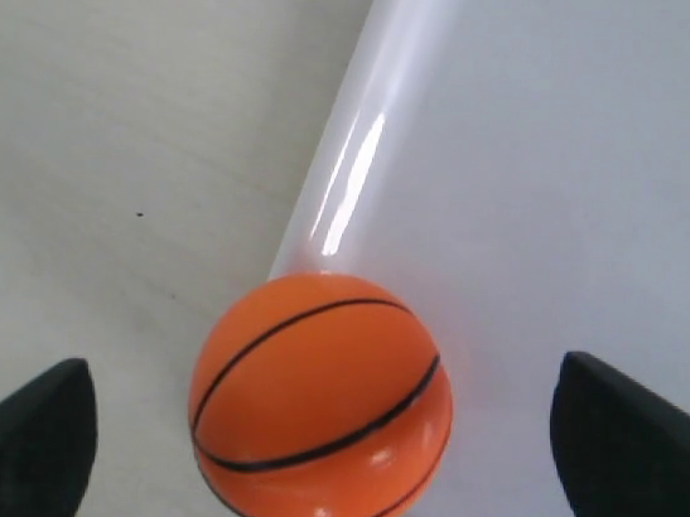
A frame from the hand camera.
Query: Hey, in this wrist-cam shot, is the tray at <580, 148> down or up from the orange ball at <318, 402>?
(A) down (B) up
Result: (B)
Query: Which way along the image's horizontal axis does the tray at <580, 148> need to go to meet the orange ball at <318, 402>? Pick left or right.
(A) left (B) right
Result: (A)
